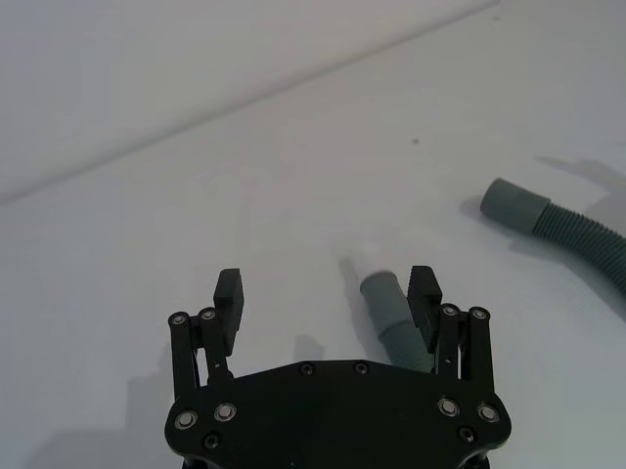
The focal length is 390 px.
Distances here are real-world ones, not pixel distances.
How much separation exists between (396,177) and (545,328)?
6.10 inches

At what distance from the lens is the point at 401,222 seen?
0.292 meters

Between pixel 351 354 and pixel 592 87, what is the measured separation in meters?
0.379

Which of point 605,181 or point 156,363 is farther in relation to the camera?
point 605,181

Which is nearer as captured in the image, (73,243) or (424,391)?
(424,391)

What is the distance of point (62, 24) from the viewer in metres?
0.281

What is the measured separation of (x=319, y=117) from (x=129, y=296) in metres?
0.233

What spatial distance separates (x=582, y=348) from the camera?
229 millimetres

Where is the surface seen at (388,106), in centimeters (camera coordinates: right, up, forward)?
(7.6, 13.0, 38.3)

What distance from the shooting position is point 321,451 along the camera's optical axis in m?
0.087

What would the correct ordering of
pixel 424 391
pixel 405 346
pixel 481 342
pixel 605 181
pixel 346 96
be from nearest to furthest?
1. pixel 424 391
2. pixel 481 342
3. pixel 405 346
4. pixel 605 181
5. pixel 346 96

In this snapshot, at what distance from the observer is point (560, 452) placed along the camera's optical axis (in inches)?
7.73

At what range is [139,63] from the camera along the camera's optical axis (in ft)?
1.069

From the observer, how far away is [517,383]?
21.7 cm

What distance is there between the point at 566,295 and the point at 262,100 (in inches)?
12.53

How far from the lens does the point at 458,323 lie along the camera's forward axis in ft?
0.456

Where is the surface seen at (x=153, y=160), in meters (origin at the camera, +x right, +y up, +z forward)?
(-0.144, 0.068, 0.347)

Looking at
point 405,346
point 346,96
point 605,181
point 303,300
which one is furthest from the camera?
point 346,96

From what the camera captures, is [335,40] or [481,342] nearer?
[481,342]

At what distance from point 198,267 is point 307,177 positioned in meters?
0.117

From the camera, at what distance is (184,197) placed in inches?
12.36

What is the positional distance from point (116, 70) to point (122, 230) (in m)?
0.138

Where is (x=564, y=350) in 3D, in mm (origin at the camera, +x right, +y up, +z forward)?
(152, -69, 229)
